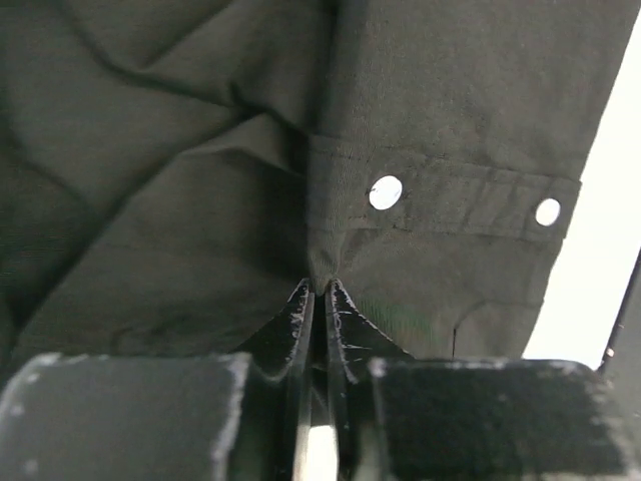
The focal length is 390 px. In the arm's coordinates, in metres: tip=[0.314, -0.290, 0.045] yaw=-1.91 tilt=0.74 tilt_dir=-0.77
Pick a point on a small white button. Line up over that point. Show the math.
Small white button: pixel (386, 190)
Going straight down, the gripper lands at: (309, 276)
Gap right in the image ≈ 0.021 m
Gap up in the image ≈ 0.036 m
Image right, in the arm's axes = (cos(yaw), sin(yaw)) = (cos(-1.91), sin(-1.91)) = (-0.333, -0.943)
Image up, in the arm's axes = (-sin(yaw), cos(yaw)) = (0.943, -0.333)
Move = gap right × image right + gap up × image up = 0.021 × (-0.333, -0.943) + 0.036 × (0.943, -0.333) = (0.027, -0.032) m
Goal = tip + move = (0.314, -0.290) + (0.027, -0.032) = (0.341, -0.322) m
Length of the move = √(0.027² + (-0.032)²) = 0.042 m
Lined up to begin with (within 0.02 m)? 0.042 ≥ 0.02, so no
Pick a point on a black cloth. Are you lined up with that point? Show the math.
Black cloth: pixel (196, 145)
Going straight down, the gripper lands at: (309, 276)
Gap right in the image ≈ -0.039 m
Gap up in the image ≈ 0.052 m
Image right, in the arm's axes = (cos(yaw), sin(yaw)) = (cos(-1.91), sin(-1.91)) = (-0.333, -0.943)
Image up, in the arm's axes = (-sin(yaw), cos(yaw)) = (0.943, -0.333)
Move = gap right × image right + gap up × image up = -0.039 × (-0.333, -0.943) + 0.052 × (0.943, -0.333) = (0.062, 0.019) m
Goal = tip + move = (0.314, -0.290) + (0.062, 0.019) = (0.376, -0.271) m
Length of the move = √(0.062² + 0.019²) = 0.065 m
Lined up (within 0.02 m)? 0.065 ≥ 0.02, so no
